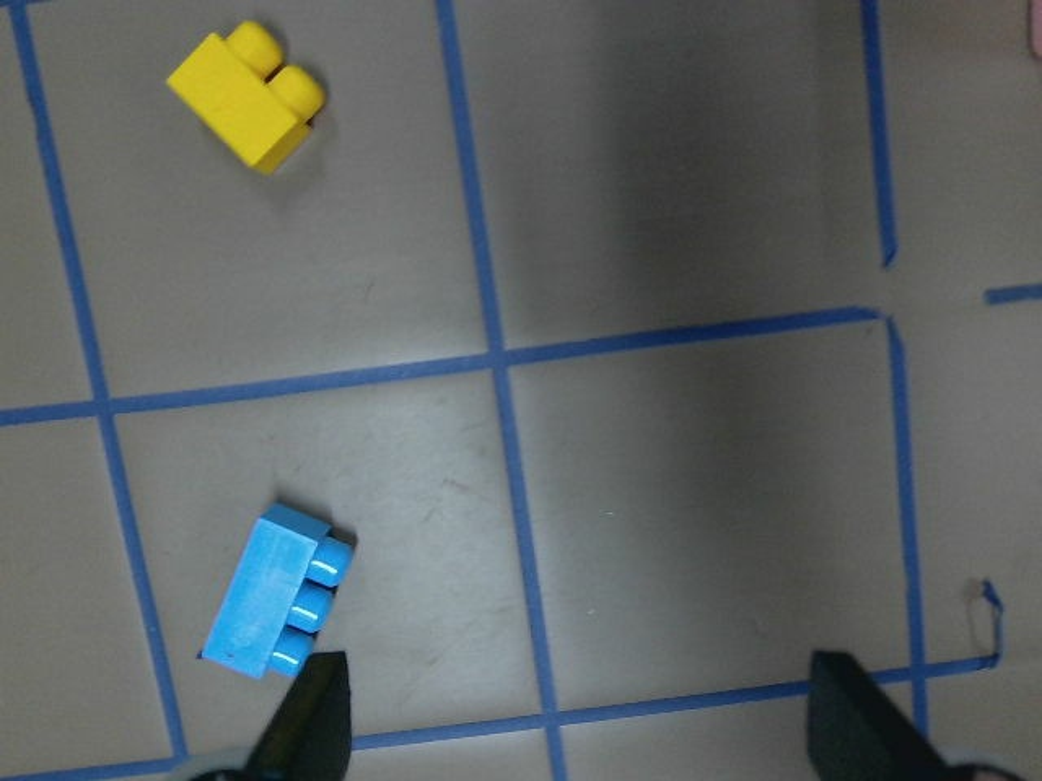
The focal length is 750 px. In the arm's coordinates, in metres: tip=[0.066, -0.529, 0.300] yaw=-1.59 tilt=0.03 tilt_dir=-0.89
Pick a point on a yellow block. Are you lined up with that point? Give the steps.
Yellow block: pixel (258, 113)
Where the gripper would land: (540, 439)
Gap right in the image ≈ -0.148 m
Gap up in the image ≈ 0.186 m
Image right, in the arm's axes = (cos(yaw), sin(yaw)) = (cos(-1.59), sin(-1.59)) = (-0.019, -1.000)
Image up, in the arm's axes = (-sin(yaw), cos(yaw)) = (1.000, -0.019)
Move = gap right · image right + gap up · image up = -0.148 · (-0.019, -1.000) + 0.186 · (1.000, -0.019) = (0.189, 0.144) m
New position = tip + move = (0.066, -0.529) + (0.189, 0.144) = (0.255, -0.385) m
Distance to move = √(0.189² + 0.144²) = 0.238 m
Lined up (within 0.02 m)? 0.238 ≥ 0.02, so no
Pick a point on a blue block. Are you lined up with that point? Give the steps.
Blue block: pixel (290, 568)
Where the gripper would land: (540, 439)
Gap right in the image ≈ -0.147 m
Gap up in the image ≈ -0.068 m
Image right, in the arm's axes = (cos(yaw), sin(yaw)) = (cos(-1.59), sin(-1.59)) = (-0.019, -1.000)
Image up, in the arm's axes = (-sin(yaw), cos(yaw)) = (1.000, -0.019)
Move = gap right · image right + gap up · image up = -0.147 · (-0.019, -1.000) + (-0.068) · (1.000, -0.019) = (-0.065, 0.148) m
New position = tip + move = (0.066, -0.529) + (-0.065, 0.148) = (0.001, -0.381) m
Distance to move = √((-0.065)² + 0.148²) = 0.162 m
Lined up (within 0.02 m)? 0.162 ≥ 0.02, so no
